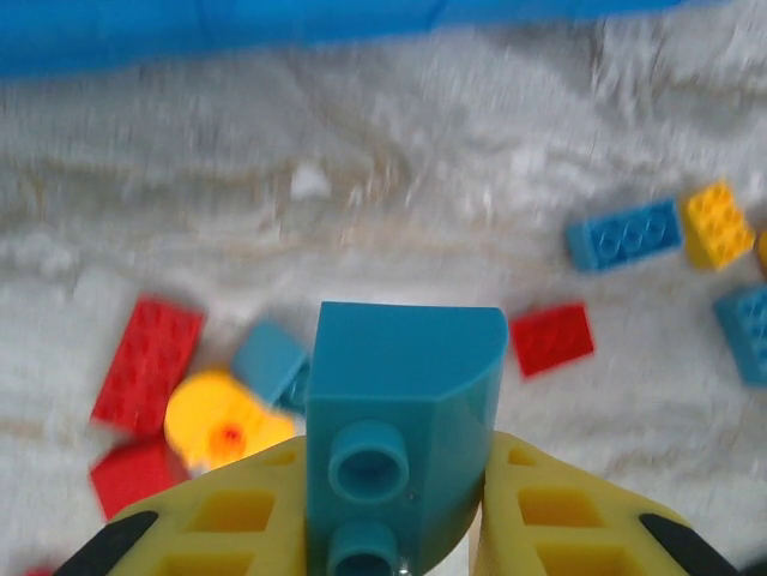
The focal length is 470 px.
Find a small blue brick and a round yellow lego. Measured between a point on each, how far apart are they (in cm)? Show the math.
Small blue brick: pixel (608, 243), depth ~ 27.6 cm
Round yellow lego: pixel (217, 425), depth ~ 22.0 cm
Difference in the image plane ~ 22.8 cm
Depth difference = 27.6 - 22.0 = 5.6 cm
Straight-line distance = sqrt(difference in the image plane**2 + depth difference**2) = sqrt(22.8**2 + 5.6**2) = 23.5 cm
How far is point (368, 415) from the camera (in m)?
0.060
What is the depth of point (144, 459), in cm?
21.5
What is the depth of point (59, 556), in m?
0.235
